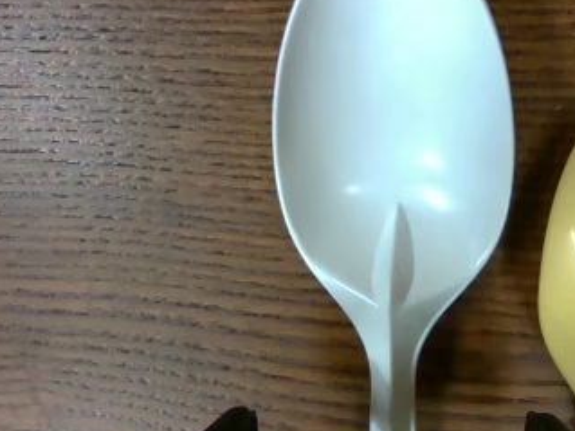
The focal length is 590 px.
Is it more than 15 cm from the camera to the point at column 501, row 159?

No

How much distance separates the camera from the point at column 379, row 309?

The point at column 379, row 309 is at a depth of 0.095 m.

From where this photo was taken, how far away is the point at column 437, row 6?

Along the camera's viewing axis, the point at column 437, row 6 is 0.081 m out.

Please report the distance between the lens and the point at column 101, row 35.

The distance between the lens and the point at column 101, row 35 is 0.110 m.

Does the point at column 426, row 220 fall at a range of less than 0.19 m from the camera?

Yes

